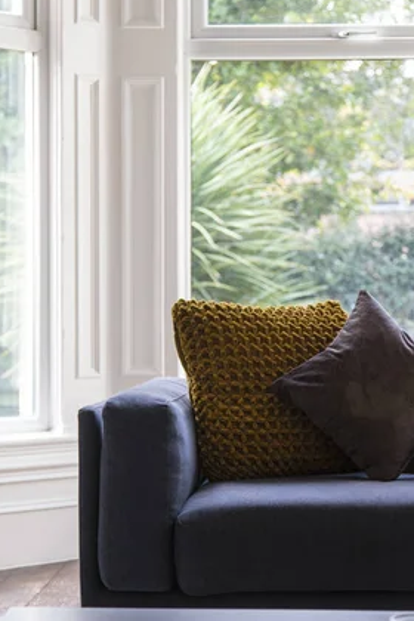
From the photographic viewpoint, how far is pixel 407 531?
8.78ft

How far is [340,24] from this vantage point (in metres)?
4.94

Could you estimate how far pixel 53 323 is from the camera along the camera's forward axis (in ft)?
15.4

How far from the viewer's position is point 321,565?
106 inches

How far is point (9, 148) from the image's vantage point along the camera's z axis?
465 cm

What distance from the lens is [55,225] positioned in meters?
4.70

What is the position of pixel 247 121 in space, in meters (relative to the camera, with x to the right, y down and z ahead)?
(0.16, -0.73, 5.02)

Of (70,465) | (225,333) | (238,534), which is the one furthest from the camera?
(70,465)

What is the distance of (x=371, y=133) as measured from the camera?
5.01 metres

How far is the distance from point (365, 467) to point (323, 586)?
43 centimetres

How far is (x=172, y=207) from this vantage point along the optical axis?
482 centimetres

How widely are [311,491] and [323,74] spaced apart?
2526mm

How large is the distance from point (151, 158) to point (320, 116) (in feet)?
2.27

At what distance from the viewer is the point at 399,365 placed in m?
3.14

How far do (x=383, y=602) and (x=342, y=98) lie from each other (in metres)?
2.70

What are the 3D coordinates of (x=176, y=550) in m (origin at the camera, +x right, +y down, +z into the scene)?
(-0.06, 0.50, 2.72)

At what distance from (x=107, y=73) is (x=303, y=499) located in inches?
98.4

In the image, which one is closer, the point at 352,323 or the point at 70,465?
the point at 352,323

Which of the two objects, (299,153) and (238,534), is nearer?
(238,534)

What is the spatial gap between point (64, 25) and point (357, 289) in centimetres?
149

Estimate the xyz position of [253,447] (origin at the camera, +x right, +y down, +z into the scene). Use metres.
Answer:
(0.11, 0.33, 3.11)

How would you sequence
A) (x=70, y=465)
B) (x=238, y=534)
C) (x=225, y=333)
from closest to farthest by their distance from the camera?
(x=238, y=534) < (x=225, y=333) < (x=70, y=465)

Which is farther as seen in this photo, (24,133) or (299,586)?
(24,133)
